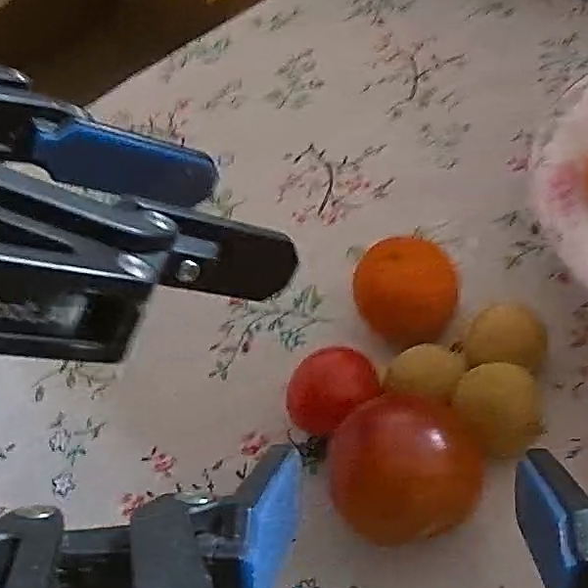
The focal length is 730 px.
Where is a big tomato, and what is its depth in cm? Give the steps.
Position in the image: (406, 468)
Edges: (360, 406), (443, 533)
Size in pixels = sqrt((443 - 360)^2 + (533 - 406)^2) = 152 px
True size ≈ 2.9 cm
Depth = focal length * true size / size in pixels = 730 * 2.9 / 152 = 13.9 cm
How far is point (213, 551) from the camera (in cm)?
9.0
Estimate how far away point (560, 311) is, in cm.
25.1
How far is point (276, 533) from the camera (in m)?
0.107
